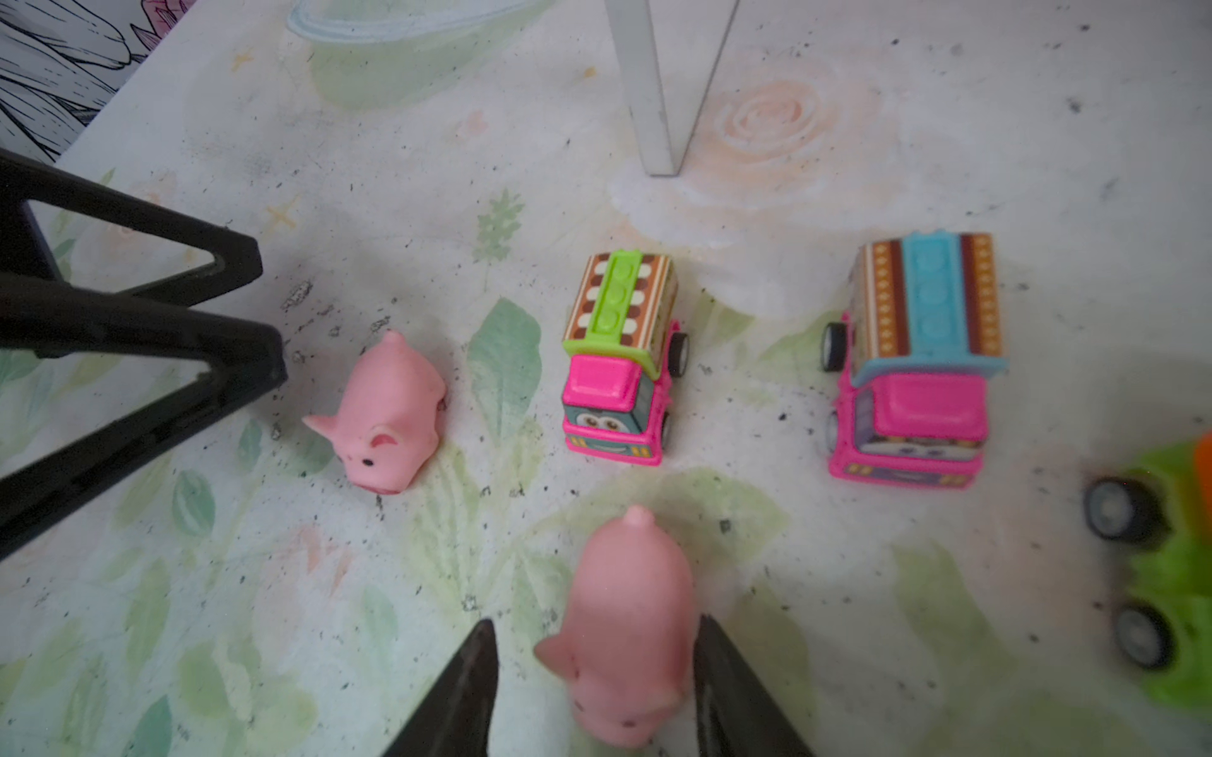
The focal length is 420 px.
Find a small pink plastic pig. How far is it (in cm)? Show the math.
Location: (380, 432)
Edges: (348, 381), (427, 458)
Apparent span = √((427 − 348)² + (458 − 381)²) = 110 px
Physical span ≈ 3.4 cm
Depth = focal length × physical span ÷ apparent span = 420 × 3.4 ÷ 110 = 13.0 cm
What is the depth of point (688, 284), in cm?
14.5
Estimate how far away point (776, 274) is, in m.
0.137
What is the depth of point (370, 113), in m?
0.237
